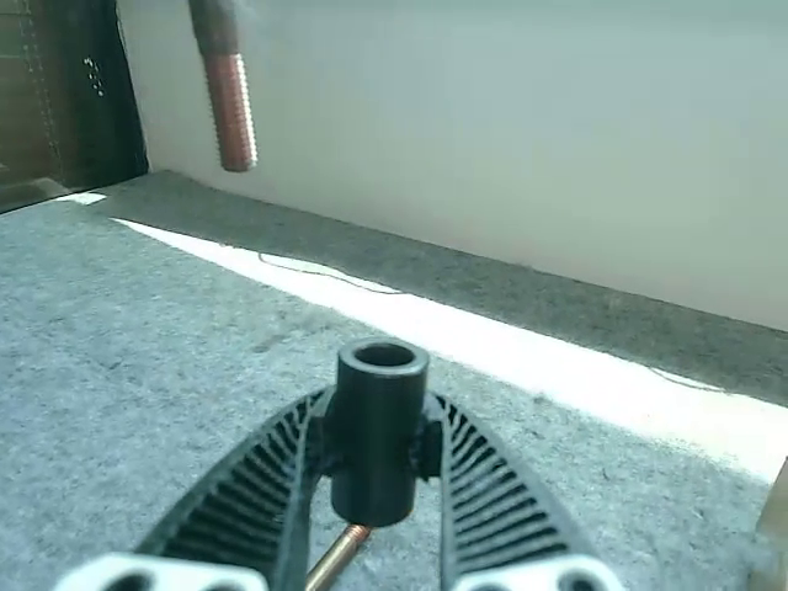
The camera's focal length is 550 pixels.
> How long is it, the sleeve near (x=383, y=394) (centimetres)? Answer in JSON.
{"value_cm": 4.0}
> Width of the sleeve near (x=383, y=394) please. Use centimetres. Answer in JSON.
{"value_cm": 1.9}
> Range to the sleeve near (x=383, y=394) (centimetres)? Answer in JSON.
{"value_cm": 10.9}
